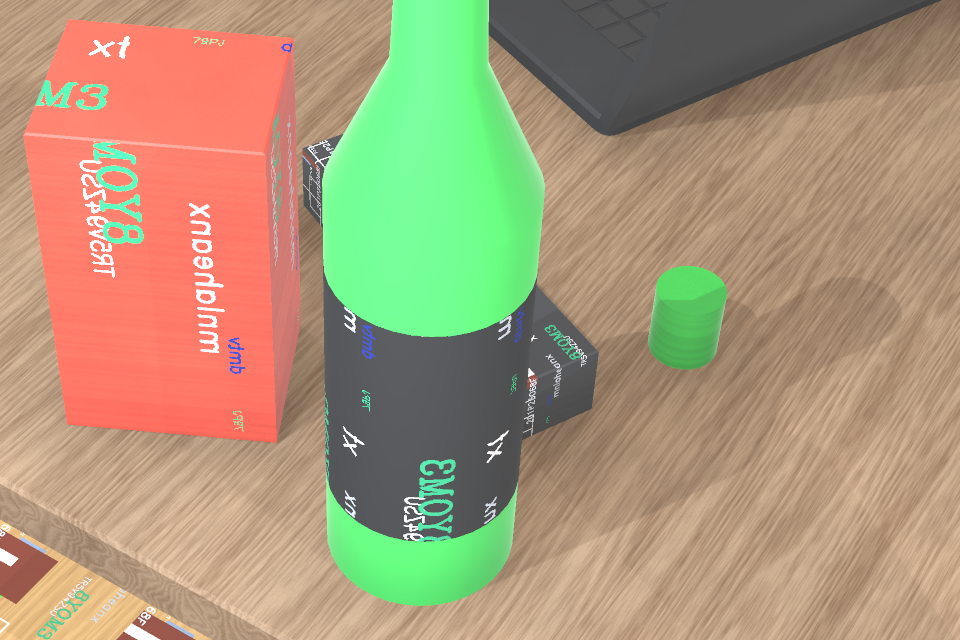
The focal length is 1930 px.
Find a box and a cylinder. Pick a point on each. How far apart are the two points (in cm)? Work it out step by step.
Box: pixel (169, 227), depth ≈ 73.7 cm
Cylinder: pixel (687, 317), depth ≈ 84.0 cm
Difference in the image plane ≈ 21.1 cm
Depth difference = 84.0 − 73.7 = 10.3 cm
Distance = √(difference in the image plane² + depth difference²) = √(21.1² + 10.3²) = 23.5 cm
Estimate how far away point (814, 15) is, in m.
0.984
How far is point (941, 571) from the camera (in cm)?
78.7
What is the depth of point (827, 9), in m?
0.987
